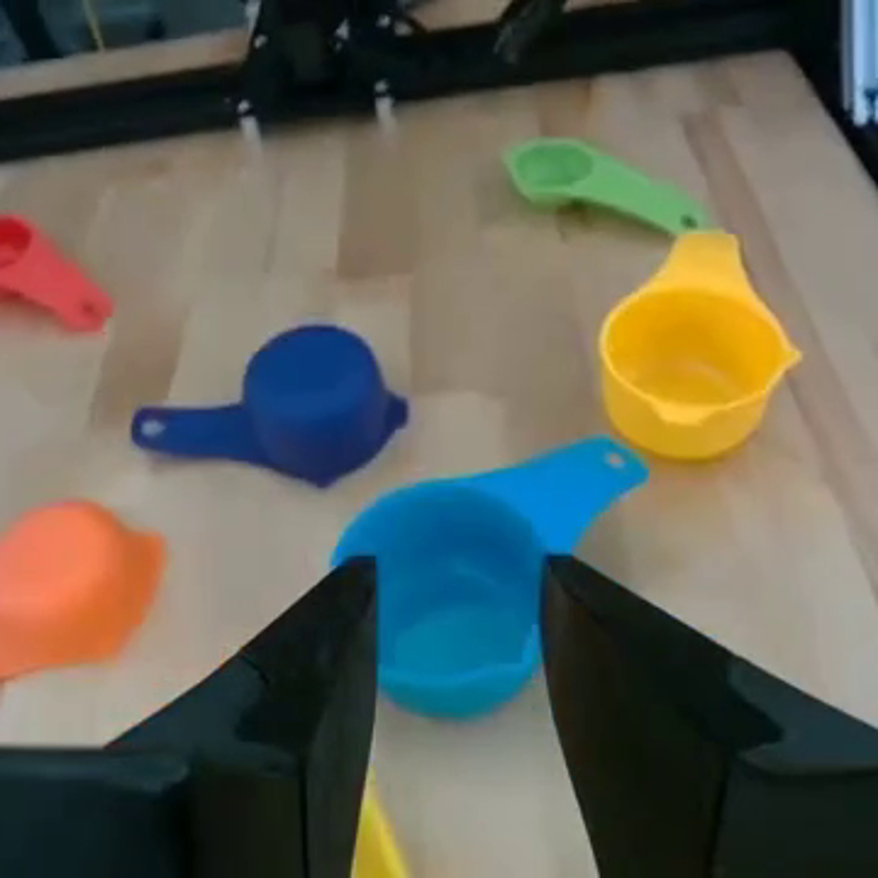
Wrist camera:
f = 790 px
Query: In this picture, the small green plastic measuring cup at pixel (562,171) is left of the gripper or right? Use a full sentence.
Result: From the hand's current position, the small green plastic measuring cup at pixel (562,171) is to the right.
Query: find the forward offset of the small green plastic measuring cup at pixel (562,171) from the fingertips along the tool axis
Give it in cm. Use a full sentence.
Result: Projected onto the approach axis, the distance from the fingertips to the small green plastic measuring cup at pixel (562,171) comes to 43.1 cm.
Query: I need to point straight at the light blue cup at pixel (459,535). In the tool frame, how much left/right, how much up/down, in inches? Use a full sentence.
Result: The in-plane displacement from the gripper axis to the light blue cup at pixel (459,535) amounts to 0.8 in right and 3.6 in down.
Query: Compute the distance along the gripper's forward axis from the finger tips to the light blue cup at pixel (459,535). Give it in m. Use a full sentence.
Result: The approach-axis offset between the TCP and the light blue cup at pixel (459,535) is 0.200 m.
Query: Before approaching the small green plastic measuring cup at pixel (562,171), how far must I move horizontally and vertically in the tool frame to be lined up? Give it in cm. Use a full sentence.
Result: The alignment correction needed for the small green plastic measuring cup at pixel (562,171) in the gripper's frame is 10.2 cm right and 5.0 cm up.
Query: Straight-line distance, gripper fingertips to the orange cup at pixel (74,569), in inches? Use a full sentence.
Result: The Euclidean distance from the gripper fingertips to the orange cup at pixel (74,569) is 10.9 in.
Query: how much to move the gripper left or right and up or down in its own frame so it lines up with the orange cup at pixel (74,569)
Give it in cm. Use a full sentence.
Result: The in-plane displacement from the gripper axis to the orange cup at pixel (74,569) amounts to 14.5 cm left and 11.1 cm down.
